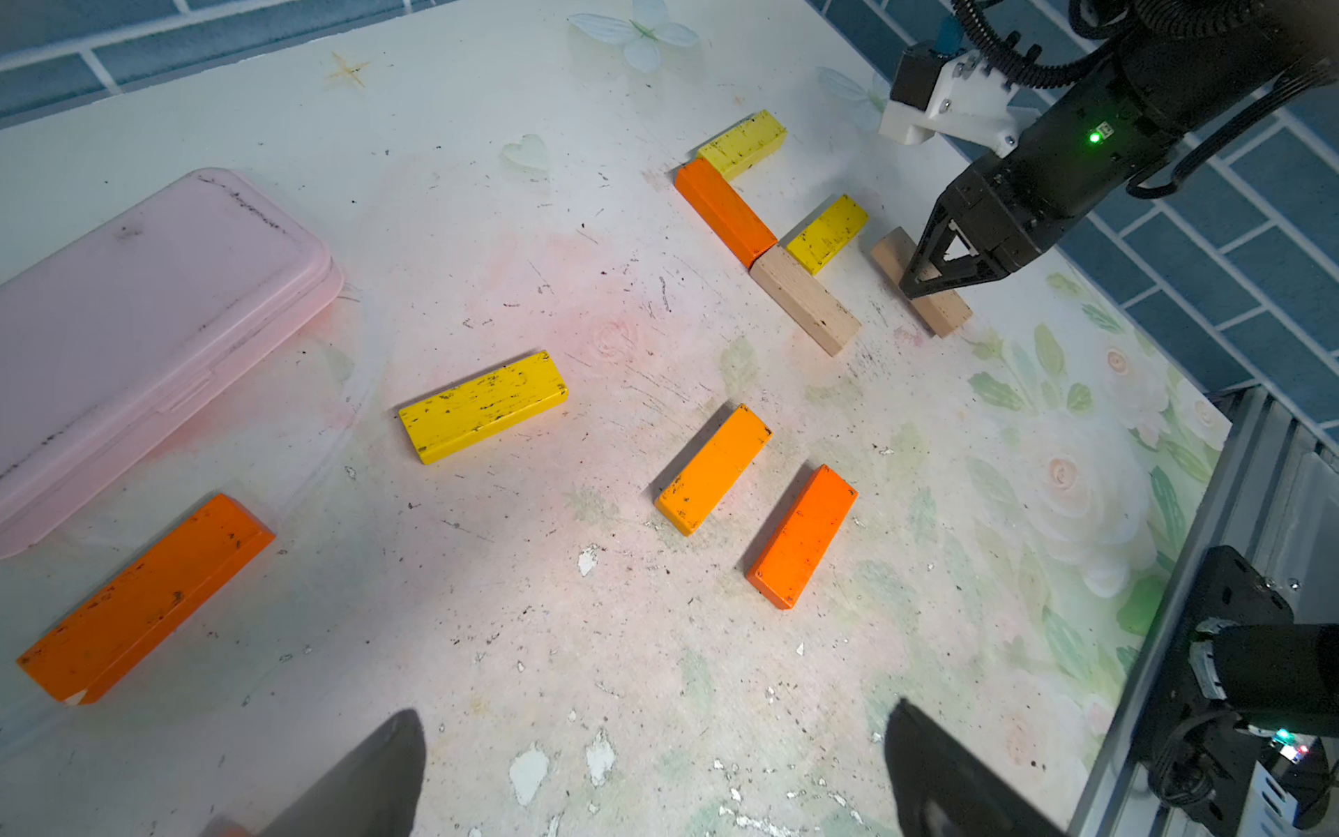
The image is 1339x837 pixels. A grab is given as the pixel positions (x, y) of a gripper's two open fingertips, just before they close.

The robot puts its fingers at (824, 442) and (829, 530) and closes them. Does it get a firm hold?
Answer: No

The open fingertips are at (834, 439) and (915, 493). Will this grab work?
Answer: No

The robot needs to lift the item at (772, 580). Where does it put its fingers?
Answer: [[766, 506], [830, 564]]

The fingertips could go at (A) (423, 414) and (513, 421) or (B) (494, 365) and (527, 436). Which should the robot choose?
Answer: B

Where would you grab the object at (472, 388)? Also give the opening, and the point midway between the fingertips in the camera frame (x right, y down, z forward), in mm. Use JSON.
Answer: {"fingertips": [[471, 370], [509, 450]], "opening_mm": 52, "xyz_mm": [-97, -19, 276]}

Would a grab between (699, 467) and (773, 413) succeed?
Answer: No

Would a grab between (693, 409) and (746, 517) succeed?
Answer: Yes

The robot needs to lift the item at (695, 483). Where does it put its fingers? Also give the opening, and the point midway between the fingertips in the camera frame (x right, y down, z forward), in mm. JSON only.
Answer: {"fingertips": [[684, 441], [741, 499]], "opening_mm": 49, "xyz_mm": [36, 15, 297]}

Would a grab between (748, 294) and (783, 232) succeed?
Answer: Yes

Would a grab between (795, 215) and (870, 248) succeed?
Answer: No

